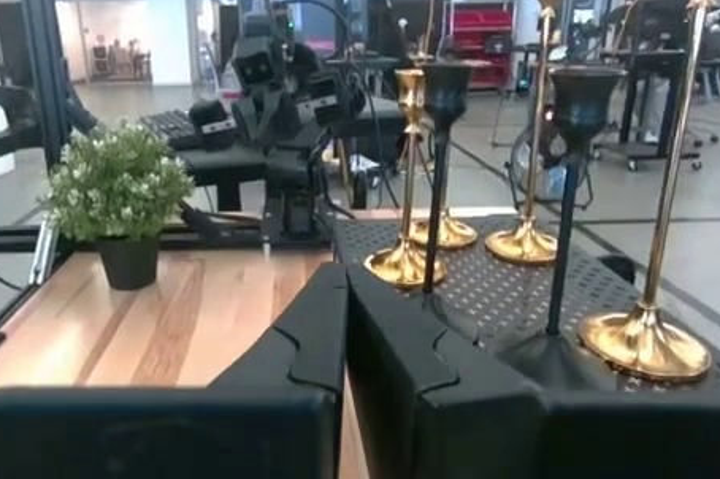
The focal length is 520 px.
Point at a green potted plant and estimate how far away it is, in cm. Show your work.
Location: (121, 180)
Endpoints: (51, 175), (165, 222)
Size in pixels = √((165 - 51)² + (222 - 175)²) = 123 px
Physical size ≈ 14.8 cm
Distance from the camera = focal length × physical size / size in pixels = 520 × 14.8 / 123 = 62.6 cm
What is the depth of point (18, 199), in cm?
334.7
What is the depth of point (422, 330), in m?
0.072
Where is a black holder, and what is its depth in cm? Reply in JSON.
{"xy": [543, 354], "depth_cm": 27.8}
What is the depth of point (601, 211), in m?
3.148
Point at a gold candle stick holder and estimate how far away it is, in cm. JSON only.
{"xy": [395, 264], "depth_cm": 41.6}
